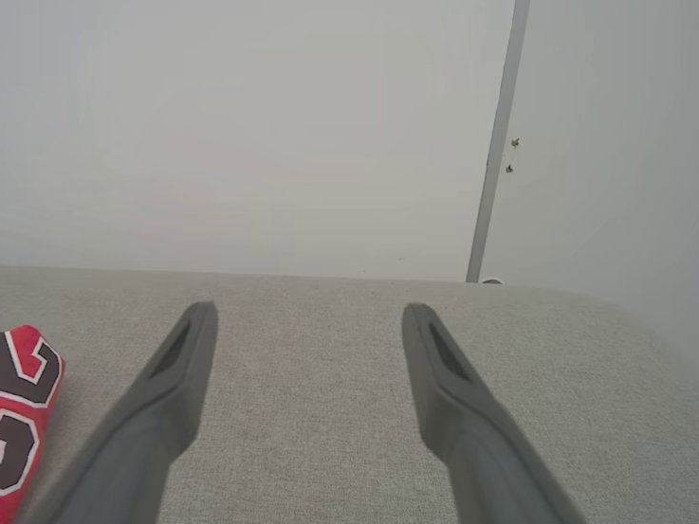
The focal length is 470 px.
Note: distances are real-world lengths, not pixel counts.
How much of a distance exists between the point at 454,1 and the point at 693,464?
0.508m

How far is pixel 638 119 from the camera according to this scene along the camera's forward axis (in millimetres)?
658

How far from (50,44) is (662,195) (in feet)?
2.792

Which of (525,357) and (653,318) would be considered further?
(653,318)

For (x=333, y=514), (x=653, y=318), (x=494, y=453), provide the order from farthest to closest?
(x=653, y=318) > (x=333, y=514) > (x=494, y=453)

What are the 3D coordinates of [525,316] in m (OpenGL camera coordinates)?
(0.163, -0.051, -0.460)

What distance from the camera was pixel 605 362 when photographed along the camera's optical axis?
1.338 feet

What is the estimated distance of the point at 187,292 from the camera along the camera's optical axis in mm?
441

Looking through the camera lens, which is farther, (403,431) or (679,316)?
(679,316)

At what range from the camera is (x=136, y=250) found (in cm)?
65.4

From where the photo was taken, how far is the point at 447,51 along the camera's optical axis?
580mm

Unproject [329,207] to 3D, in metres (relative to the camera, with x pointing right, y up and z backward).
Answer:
(-0.029, 0.076, -0.655)

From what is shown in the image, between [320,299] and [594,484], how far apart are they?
24.8cm

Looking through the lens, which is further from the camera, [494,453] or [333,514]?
[333,514]

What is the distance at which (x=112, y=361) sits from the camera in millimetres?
332

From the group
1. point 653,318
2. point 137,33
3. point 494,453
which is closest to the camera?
point 494,453

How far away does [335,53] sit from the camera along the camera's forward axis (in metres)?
0.566

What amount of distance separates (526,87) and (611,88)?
11.3cm

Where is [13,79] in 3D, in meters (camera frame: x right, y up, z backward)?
(-0.427, 0.232, -0.537)

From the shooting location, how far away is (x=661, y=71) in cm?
63.4

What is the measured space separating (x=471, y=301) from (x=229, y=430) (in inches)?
10.91

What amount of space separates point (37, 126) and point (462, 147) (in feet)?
1.856

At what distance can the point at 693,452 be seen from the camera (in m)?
0.320
